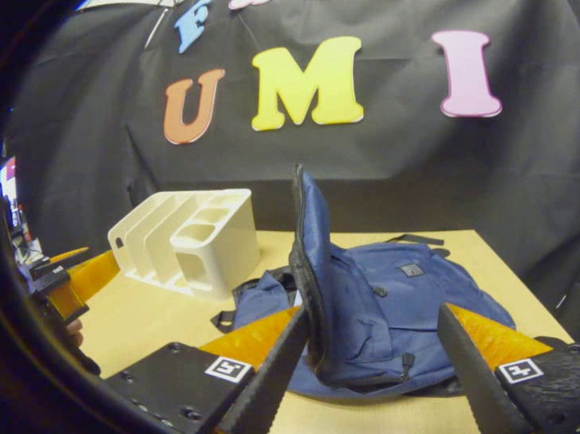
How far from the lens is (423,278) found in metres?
0.291

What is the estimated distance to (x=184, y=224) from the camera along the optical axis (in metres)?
0.521

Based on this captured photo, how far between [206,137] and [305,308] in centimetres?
87.0

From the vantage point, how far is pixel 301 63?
650mm

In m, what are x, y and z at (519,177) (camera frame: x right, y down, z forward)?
(0.602, -0.113, 0.463)

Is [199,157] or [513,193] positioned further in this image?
[199,157]

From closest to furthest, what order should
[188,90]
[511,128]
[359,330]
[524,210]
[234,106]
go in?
[359,330], [511,128], [524,210], [234,106], [188,90]

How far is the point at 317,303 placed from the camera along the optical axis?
0.449ft

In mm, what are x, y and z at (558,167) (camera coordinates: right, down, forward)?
(674, -138, 364)

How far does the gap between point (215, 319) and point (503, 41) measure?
3.310 feet

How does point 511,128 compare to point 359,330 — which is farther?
point 511,128

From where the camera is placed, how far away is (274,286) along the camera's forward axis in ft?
1.533

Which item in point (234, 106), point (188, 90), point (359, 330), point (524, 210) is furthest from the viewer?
point (188, 90)

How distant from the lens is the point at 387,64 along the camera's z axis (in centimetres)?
54.7

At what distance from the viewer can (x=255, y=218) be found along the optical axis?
852 mm

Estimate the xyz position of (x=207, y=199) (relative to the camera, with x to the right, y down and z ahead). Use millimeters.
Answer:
(-229, -48, 670)

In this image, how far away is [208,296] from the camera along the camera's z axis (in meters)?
0.497

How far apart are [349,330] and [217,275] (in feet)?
1.038

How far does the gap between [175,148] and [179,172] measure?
11.1 centimetres

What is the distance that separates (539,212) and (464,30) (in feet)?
2.140

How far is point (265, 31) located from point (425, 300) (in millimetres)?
977

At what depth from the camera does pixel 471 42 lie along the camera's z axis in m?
0.382

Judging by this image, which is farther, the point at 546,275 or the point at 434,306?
the point at 546,275
